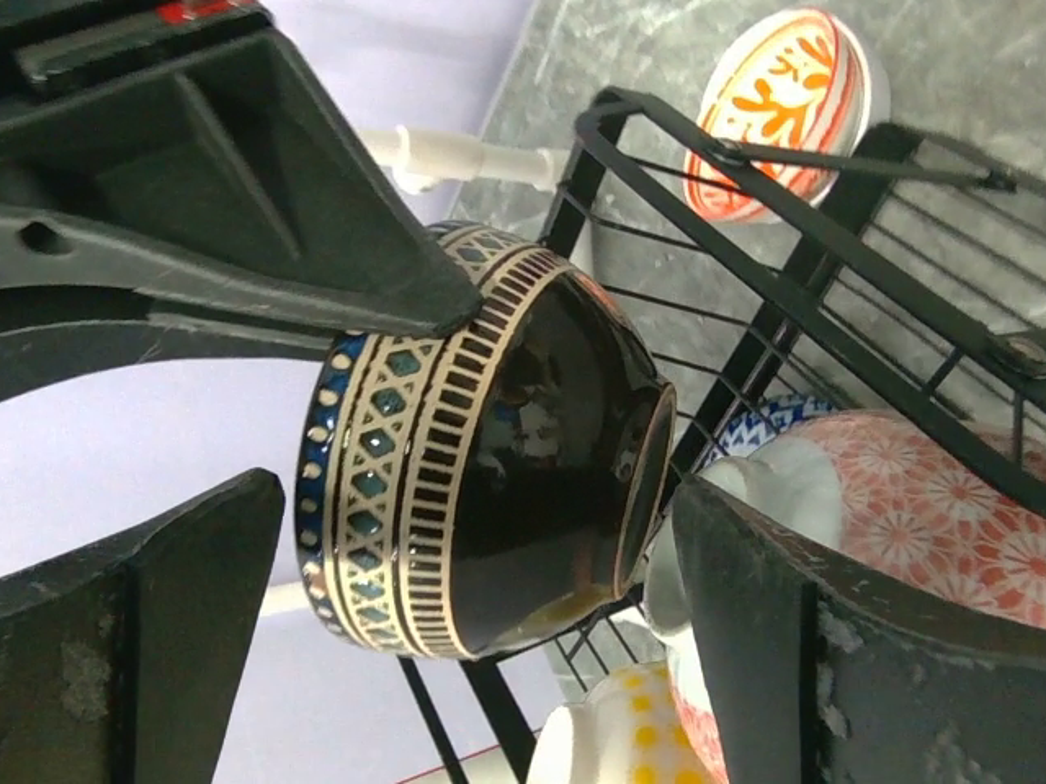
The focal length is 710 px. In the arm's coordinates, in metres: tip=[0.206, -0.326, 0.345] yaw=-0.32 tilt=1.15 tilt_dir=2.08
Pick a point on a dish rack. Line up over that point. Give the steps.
Dish rack: at (1017, 342)
Spot straight below the gripper: (474, 479)
Offset right in the image: about 0.057 m
Offset up in the image: about 0.031 m
Image right, in the arm's axes = (cos(yaw), sin(yaw)) = (cos(-0.32), sin(-0.32)) = (0.949, -0.315)
Image up, in the arm's axes = (-sin(yaw), cos(yaw)) = (0.315, 0.949)
Move = offset right * image right + offset up * image up = 0.057 * (0.949, -0.315) + 0.031 * (0.315, 0.949) = (0.064, 0.011) m
New position = tip + move = (0.206, -0.326) + (0.064, 0.011) = (0.270, -0.315) m
Distance to move = sqrt(0.064^2 + 0.011^2) = 0.065 m
Lined up already (within 0.02 m)? 0.065 >= 0.02, so no
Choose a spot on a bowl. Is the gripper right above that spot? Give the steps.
Bowl: at (487, 436)
Spot straight below the gripper: (474, 479)
Offset right in the image: about 0.013 m
Offset up in the image: about 0.013 m
Image right, in the arm's axes = (cos(yaw), sin(yaw)) = (cos(-0.32), sin(-0.32)) = (0.949, -0.315)
Image up, in the arm's axes = (-sin(yaw), cos(yaw)) = (0.315, 0.949)
Move = offset right * image right + offset up * image up = 0.013 * (0.949, -0.315) + 0.013 * (0.315, 0.949) = (0.016, 0.008) m
New position = tip + move = (0.206, -0.326) + (0.016, 0.008) = (0.222, -0.318) m
Distance to move = sqrt(0.016^2 + 0.008^2) = 0.018 m
Lined up (within 0.02 m)? 0.018 < 0.02, so yes
